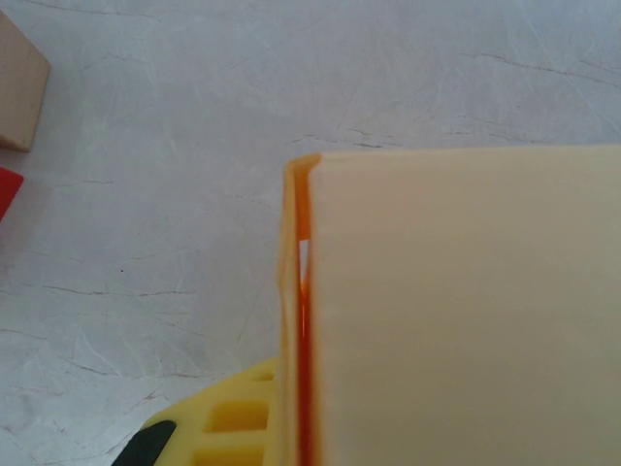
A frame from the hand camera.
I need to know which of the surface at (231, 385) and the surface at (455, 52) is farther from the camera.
the surface at (455, 52)

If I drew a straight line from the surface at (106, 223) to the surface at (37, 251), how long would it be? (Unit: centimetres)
2.1 cm

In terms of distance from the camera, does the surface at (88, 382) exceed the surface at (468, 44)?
no

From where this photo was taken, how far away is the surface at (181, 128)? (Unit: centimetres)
12.5 cm

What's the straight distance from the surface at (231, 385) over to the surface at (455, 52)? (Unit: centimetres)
14.3 cm

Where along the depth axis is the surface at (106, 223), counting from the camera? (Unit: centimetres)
11.9 cm

